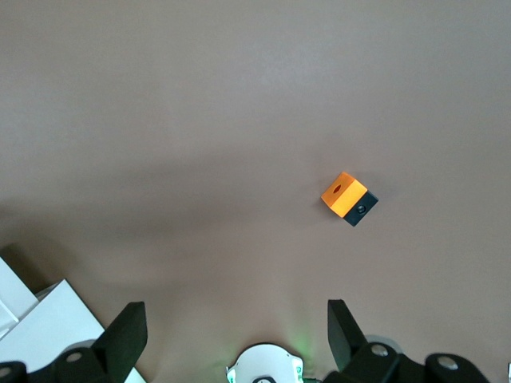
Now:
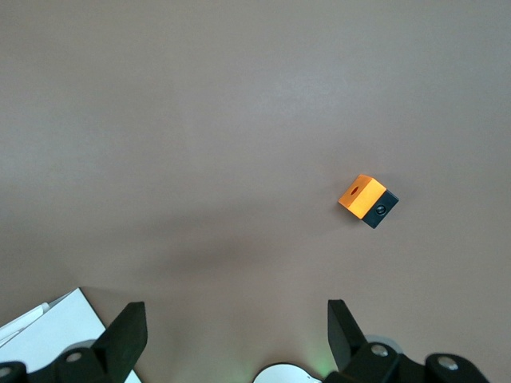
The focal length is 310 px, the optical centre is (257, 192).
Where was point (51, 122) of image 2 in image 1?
[25, 114]
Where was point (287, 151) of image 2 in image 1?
[272, 148]
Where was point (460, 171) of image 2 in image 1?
[436, 170]
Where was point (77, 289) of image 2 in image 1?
[63, 280]
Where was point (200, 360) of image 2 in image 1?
[188, 341]
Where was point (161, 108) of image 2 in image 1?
[143, 102]
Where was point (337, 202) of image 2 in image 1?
[319, 198]
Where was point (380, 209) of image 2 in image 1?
[360, 208]
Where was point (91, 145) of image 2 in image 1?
[70, 139]
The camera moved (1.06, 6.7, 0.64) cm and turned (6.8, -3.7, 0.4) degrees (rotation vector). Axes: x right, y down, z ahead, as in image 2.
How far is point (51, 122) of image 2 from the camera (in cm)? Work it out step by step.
In image 1: (25, 114)
Lens distortion: small
With the camera's turn undone = (25, 114) rotated by (-6.8, 3.7, -0.4) degrees = (59, 156)
Disparity in y = 156 - 122 = 34 px
Pixels from centre = 156 - 192 = -36 px
Depth = (focal length * move down - pixels from centre * move ahead) / disparity = (310 * 6.7 - (-36) * 0.64) / 34 = (2077 - (-23.04)) / 34 = 2100.04 / 34 = 61.8 cm
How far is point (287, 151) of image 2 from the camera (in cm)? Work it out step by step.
In image 1: (272, 148)
Lens distortion: small
With the camera's turn undone = (272, 148) rotated by (-6.8, 3.7, -0.4) degrees = (292, 185)
Disparity in y = 185 - 151 = 34 px
Pixels from centre = 185 - 192 = -7 px
Depth = (focal length * move down - pixels from centre * move ahead) / disparity = (310 * 6.7 - (-7) * 0.64) / 34 = (2077 - (-4.48)) / 34 = 2081.48 / 34 = 61.2 cm
